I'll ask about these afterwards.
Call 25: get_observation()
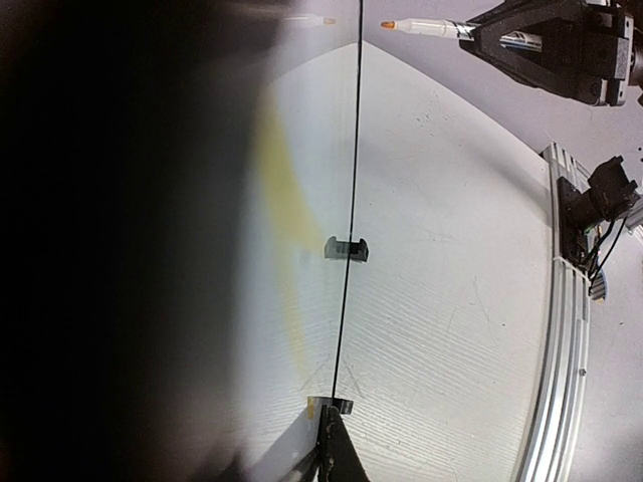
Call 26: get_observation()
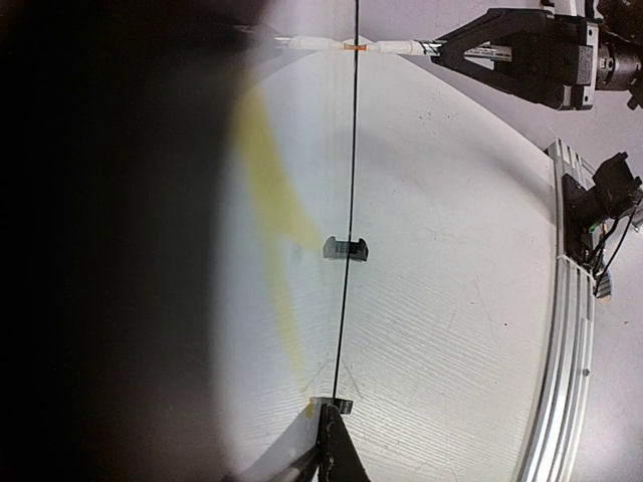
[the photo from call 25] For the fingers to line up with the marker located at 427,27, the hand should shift 6 centimetres to the right.
